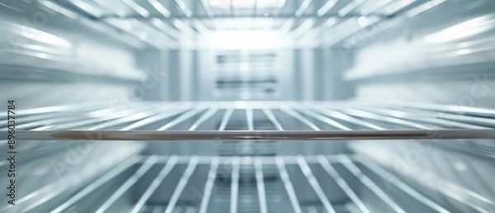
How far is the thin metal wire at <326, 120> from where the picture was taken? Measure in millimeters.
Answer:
791
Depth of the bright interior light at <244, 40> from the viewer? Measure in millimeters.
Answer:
914
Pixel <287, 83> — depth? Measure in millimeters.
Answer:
926
